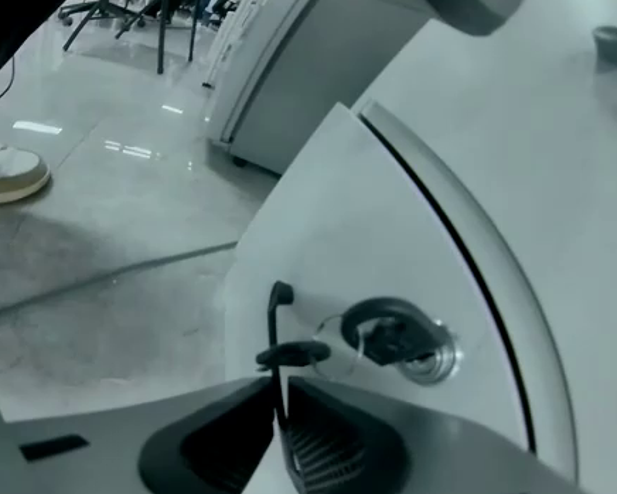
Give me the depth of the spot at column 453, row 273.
The spot at column 453, row 273 sits about 6.8 cm away.
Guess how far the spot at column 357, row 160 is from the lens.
Maybe 11.9 cm.
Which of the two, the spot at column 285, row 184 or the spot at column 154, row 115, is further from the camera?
I think the spot at column 154, row 115.
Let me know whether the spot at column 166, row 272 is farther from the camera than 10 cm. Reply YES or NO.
YES
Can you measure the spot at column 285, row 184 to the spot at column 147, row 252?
Around 20.7 cm.
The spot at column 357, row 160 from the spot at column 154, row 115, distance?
About 58.4 cm.
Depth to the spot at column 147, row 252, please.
Roughly 23.8 cm from the viewpoint.
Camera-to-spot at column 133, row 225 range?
Somewhere near 24.4 cm.
